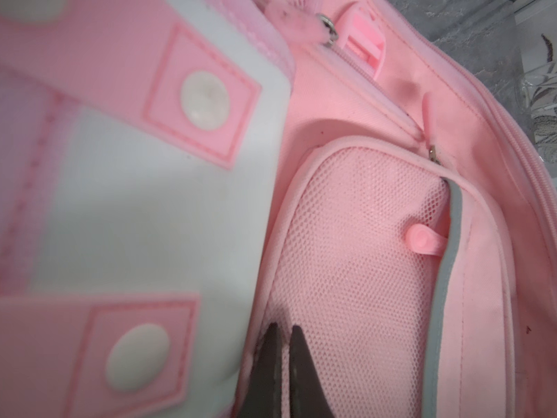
What's the range from the camera to the surface at (x=268, y=183)? Round it.
=> 8 cm
I'd like the distance from the camera to the surface at (x=451, y=288). Round it.
=> 11 cm
depth from camera for the surface at (x=375, y=397)
Round it.
=> 10 cm
The surface at (x=394, y=384) closer than 7.1 cm to the lens?
=> No
Please report the distance between the lens and the surface at (x=372, y=364). Round it.
=> 10 cm
